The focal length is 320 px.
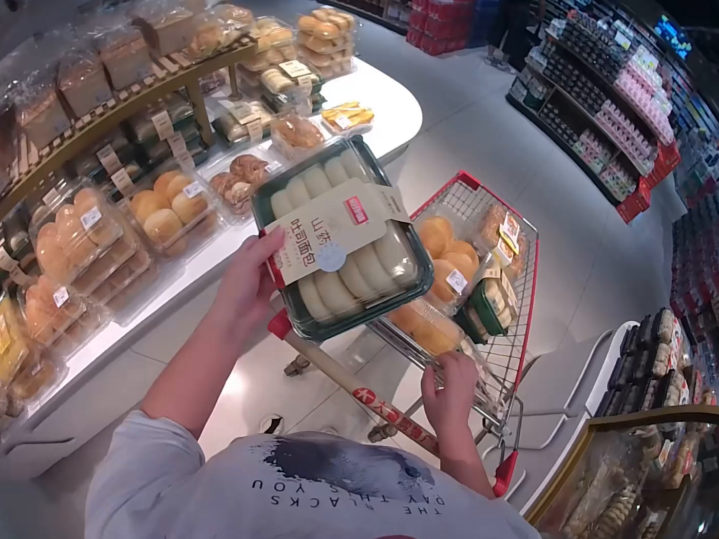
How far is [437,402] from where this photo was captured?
38.6cm

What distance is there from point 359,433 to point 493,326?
0.806m

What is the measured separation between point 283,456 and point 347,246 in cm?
22.1

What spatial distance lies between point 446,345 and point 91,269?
77.5 centimetres

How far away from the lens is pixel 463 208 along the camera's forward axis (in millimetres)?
1118

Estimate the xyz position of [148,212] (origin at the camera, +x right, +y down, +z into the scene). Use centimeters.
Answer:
(-52.2, -14.6, 65.3)

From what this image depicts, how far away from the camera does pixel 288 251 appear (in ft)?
1.023

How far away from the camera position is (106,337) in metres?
0.624

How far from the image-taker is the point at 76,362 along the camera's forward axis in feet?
1.871

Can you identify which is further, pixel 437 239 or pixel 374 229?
pixel 437 239

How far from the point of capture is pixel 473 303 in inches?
30.92

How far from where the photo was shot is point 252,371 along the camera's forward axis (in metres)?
1.243

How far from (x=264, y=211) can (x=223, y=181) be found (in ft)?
1.747

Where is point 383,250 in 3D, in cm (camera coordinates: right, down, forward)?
(2.4, -1.9, 30.9)

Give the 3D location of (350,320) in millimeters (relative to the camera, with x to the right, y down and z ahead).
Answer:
(-9, 54, 334)

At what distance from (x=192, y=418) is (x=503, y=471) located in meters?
0.507

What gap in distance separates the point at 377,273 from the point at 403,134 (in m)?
0.926

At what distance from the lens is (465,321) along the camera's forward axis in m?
0.842

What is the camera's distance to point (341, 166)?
0.338 meters
